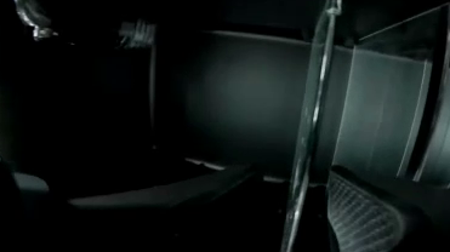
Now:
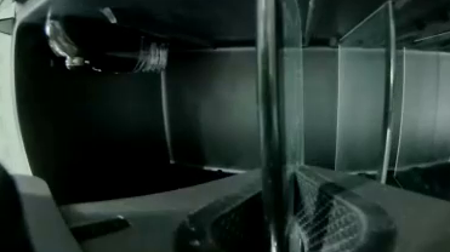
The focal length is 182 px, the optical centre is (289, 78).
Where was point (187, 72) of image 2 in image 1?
[179, 52]
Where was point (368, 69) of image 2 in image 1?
[381, 78]
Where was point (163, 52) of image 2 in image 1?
[150, 28]
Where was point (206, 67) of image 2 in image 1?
[200, 50]
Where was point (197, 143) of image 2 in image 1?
[182, 132]
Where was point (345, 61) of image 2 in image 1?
[358, 64]
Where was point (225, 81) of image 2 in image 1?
[219, 69]
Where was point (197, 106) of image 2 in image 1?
[185, 92]
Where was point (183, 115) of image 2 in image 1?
[170, 100]
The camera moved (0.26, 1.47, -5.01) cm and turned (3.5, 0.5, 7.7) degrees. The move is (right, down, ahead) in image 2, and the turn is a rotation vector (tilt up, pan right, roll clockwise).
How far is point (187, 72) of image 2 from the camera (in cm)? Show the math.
Match in image 1: (179, 52)
Lens distortion: too large to triangulate
Depth by eye: about 38.9 cm
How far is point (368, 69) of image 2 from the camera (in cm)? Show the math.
Match in image 1: (381, 78)
Lens distortion: too large to triangulate
Depth by eye: about 36.6 cm
